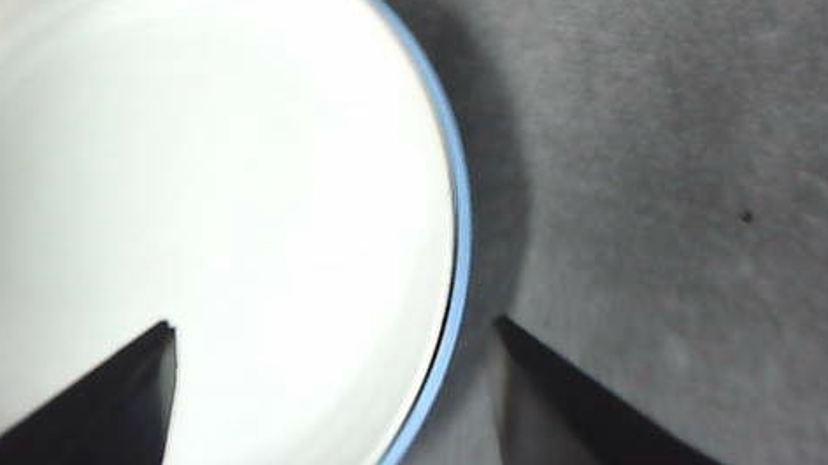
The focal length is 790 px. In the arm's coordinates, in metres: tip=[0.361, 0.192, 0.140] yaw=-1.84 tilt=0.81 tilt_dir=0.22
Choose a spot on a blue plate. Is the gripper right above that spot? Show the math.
Blue plate: pixel (458, 248)
Going straight down, the gripper lands at: (506, 379)
Gap right in the picture ≈ -0.002 m
Gap up in the picture ≈ 0.031 m
Picture right, in the arm's axes = (cos(yaw), sin(yaw)) = (cos(-1.84), sin(-1.84)) = (-0.266, -0.964)
Picture up, in the arm's axes = (-sin(yaw), cos(yaw)) = (0.964, -0.266)
Move = gap right × picture right + gap up × picture up = -0.002 × (-0.266, -0.964) + 0.031 × (0.964, -0.266) = (0.030, -0.006) m
Goal = tip + move = (0.361, 0.192) + (0.030, -0.006) = (0.391, 0.186) m
Length of the move = √(0.030² + (-0.006)²) = 0.031 m
Lined up (within 0.02 m)? 0.031 ≥ 0.02, so no
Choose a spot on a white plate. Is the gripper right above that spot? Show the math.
White plate: pixel (158, 248)
Going straight down, the gripper lands at: (506, 379)
Gap right in the picture ≈ -0.107 m
Gap up in the picture ≈ 0.042 m
Picture right, in the arm's axes = (cos(yaw), sin(yaw)) = (cos(-1.84), sin(-1.84)) = (-0.266, -0.964)
Picture up, in the arm's axes = (-sin(yaw), cos(yaw)) = (0.964, -0.266)
Move = gap right × picture right + gap up × picture up = -0.107 × (-0.266, -0.964) + 0.042 × (0.964, -0.266) = (0.069, 0.092) m
Goal = tip + move = (0.361, 0.192) + (0.069, 0.092) = (0.430, 0.284) m
Length of the move = √(0.069² + 0.092²) = 0.115 m
Lined up (within 0.02 m)? 0.115 ≥ 0.02, so no
